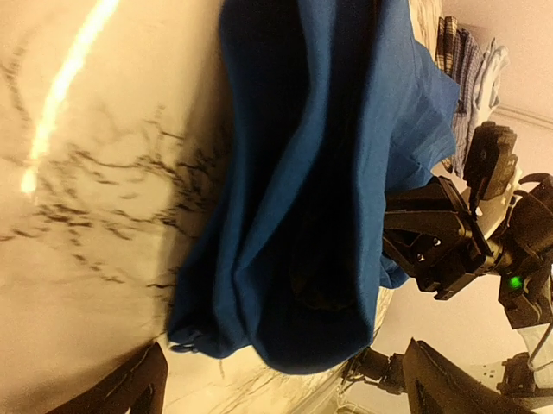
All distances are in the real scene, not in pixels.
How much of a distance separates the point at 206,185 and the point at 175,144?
0.065ft

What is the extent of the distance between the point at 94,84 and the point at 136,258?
0.05m

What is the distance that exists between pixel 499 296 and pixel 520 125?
0.75 m

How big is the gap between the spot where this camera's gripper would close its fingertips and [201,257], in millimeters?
48

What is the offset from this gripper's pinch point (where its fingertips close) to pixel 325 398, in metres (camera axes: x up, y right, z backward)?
(-0.260, 0.072, -0.328)

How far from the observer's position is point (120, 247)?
0.244ft

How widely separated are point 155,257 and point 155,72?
5.6 centimetres

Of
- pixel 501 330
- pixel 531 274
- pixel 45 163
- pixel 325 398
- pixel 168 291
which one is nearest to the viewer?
pixel 45 163

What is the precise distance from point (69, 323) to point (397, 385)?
0.63 meters

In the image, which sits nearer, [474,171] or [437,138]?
[474,171]

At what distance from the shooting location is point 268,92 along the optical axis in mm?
87

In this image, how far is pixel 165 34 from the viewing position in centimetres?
6.5

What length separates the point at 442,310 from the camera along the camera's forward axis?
69.8cm

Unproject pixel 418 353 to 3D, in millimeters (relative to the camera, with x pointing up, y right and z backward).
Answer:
(-47, 45, -82)

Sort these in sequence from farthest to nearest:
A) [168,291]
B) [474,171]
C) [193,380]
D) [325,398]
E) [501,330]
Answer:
[501,330] → [325,398] → [474,171] → [193,380] → [168,291]

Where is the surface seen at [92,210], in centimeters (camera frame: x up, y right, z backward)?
(0.1, -4.9, -6.5)

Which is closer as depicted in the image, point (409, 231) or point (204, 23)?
point (204, 23)

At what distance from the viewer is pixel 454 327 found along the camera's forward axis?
67.6cm

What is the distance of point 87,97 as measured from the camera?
0.06 metres

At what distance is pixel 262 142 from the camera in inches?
3.43

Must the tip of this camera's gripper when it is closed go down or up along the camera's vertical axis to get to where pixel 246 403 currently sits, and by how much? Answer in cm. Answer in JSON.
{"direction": "down", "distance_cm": 8.0}

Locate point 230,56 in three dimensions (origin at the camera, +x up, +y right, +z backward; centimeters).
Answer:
(4.8, -1.6, -8.0)

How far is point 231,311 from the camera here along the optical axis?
0.09m

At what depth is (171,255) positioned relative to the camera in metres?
0.09

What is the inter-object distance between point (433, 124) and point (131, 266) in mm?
272

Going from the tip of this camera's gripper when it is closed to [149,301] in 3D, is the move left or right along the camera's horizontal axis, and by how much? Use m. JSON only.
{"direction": "left", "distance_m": 0.045}

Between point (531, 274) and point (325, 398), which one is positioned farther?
point (325, 398)
